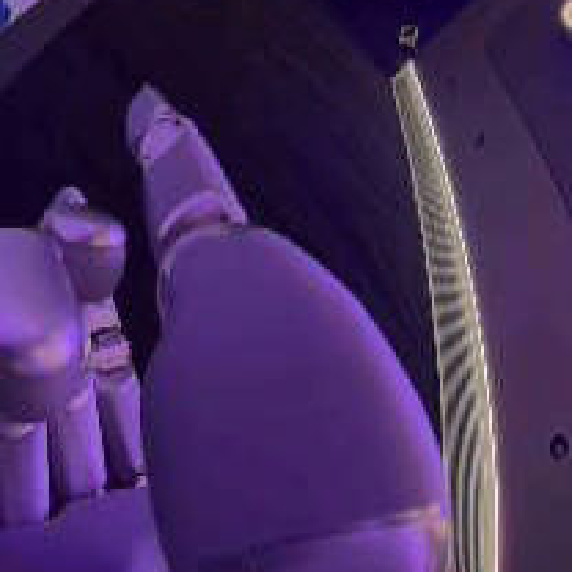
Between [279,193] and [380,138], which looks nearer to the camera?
[279,193]

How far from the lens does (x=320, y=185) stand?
1.357 meters

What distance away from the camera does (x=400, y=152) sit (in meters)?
2.178

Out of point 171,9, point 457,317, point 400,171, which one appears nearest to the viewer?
point 171,9

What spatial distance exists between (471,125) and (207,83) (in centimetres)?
160.1

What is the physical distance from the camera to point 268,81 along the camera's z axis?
1.373 meters

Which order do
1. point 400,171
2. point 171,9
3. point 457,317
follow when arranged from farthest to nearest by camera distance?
point 400,171 → point 457,317 → point 171,9

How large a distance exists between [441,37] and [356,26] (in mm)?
650

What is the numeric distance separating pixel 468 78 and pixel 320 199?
154.5 cm

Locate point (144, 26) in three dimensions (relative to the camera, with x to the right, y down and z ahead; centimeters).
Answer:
(-41.1, -66.7, 99.0)

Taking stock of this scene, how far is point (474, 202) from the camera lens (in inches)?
69.82

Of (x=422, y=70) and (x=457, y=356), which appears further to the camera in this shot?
(x=422, y=70)

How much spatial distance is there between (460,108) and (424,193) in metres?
0.539

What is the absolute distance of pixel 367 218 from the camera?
1527mm

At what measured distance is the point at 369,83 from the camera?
2.305 m

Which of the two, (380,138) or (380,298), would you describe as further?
(380,138)

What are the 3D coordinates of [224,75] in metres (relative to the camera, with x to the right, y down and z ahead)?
(-0.189, -0.582, 1.185)

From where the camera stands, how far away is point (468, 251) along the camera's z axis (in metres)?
1.694

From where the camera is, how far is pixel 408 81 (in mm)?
2606

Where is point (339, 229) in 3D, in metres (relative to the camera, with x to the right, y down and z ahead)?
(0.195, -0.159, 1.343)

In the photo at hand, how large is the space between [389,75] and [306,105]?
1.649 meters

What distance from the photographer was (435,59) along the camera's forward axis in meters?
2.465

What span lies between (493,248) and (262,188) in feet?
3.706
